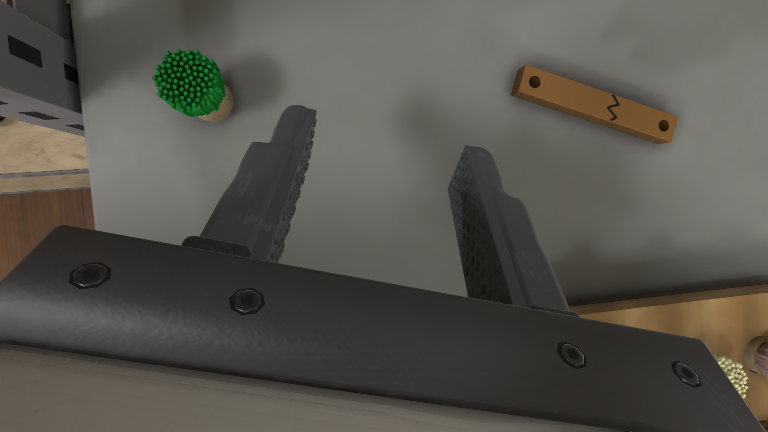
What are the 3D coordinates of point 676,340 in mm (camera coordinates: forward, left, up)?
(75, -52, -22)

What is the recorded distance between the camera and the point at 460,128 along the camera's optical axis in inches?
9.62

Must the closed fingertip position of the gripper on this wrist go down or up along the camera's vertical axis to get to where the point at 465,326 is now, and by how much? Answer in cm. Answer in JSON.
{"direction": "down", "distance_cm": 4.1}

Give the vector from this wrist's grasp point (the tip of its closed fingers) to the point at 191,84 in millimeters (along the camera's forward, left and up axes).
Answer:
(34, 86, 35)

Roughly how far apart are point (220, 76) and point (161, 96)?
0.027 m

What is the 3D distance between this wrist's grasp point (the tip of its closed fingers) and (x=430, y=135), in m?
0.098

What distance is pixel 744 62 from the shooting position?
10.50 inches

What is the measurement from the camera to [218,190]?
0.228m

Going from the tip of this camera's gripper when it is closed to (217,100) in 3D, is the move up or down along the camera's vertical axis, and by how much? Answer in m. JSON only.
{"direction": "up", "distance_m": 0.030}

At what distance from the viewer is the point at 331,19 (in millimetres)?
232

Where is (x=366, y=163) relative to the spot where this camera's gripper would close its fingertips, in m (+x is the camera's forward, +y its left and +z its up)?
(0.087, 0.011, 0.007)

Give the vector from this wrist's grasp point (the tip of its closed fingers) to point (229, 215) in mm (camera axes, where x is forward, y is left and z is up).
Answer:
(-61, 34, -23)

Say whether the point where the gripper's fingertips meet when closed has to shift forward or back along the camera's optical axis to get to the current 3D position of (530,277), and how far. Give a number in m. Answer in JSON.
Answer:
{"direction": "back", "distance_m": 0.053}

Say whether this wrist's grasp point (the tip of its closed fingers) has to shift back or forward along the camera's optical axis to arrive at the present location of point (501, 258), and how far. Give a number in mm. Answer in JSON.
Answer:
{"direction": "back", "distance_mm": 49}

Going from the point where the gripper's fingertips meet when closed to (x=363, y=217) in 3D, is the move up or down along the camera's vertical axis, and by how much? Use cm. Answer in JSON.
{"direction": "down", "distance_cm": 2.4}

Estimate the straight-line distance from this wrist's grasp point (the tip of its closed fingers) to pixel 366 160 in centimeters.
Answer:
8.8

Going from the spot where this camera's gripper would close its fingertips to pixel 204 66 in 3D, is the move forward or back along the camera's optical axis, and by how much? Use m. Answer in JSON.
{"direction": "forward", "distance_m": 0.034}

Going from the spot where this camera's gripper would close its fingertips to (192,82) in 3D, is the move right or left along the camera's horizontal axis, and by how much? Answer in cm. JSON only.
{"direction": "left", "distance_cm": 8.4}

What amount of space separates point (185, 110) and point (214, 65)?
0.024 meters

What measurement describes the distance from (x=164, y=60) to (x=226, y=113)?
0.143 ft
